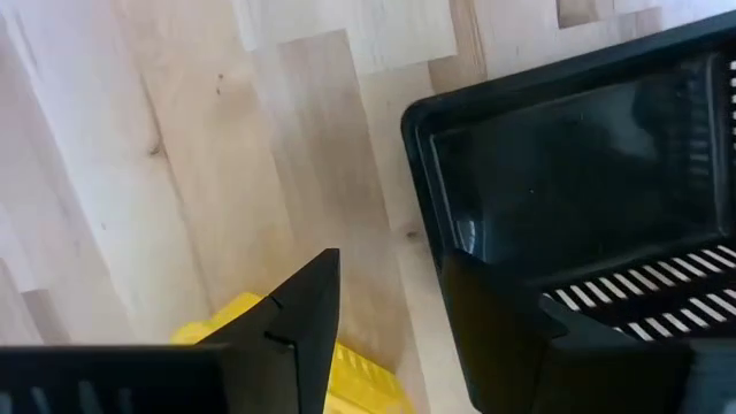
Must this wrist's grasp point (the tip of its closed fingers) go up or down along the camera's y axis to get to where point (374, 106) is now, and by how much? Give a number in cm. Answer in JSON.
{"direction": "up", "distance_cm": 6.1}

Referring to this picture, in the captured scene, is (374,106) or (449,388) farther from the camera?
(449,388)

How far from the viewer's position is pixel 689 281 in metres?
0.161

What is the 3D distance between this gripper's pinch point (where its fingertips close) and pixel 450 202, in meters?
0.067

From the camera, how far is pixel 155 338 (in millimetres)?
179

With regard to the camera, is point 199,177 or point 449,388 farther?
point 449,388

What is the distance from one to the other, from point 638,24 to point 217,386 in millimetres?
198

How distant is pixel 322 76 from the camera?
0.156 meters

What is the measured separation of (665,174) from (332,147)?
5.79 inches

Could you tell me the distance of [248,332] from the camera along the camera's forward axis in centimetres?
6.0

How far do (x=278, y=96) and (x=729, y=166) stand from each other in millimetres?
197

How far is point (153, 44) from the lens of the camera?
153 millimetres

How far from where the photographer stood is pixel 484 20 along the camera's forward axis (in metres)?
0.153

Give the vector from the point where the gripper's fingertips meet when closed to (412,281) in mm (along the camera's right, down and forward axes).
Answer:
(13, 16, 66)

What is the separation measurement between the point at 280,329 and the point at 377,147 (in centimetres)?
11.3

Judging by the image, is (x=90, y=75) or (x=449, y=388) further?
(x=449, y=388)

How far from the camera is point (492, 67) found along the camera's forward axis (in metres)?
0.157

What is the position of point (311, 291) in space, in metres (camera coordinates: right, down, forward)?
(-0.010, 0.017, 0.076)

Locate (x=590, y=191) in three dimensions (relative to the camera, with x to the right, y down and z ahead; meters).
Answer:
(0.102, -0.007, 0.166)

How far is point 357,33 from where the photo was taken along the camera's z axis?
153 millimetres

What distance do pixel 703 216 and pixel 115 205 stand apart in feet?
0.867

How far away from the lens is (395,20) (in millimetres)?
152

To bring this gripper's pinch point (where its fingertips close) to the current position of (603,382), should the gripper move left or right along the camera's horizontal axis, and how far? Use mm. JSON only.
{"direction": "right", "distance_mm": 20}

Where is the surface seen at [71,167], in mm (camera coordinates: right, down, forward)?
(-126, -18, 162)
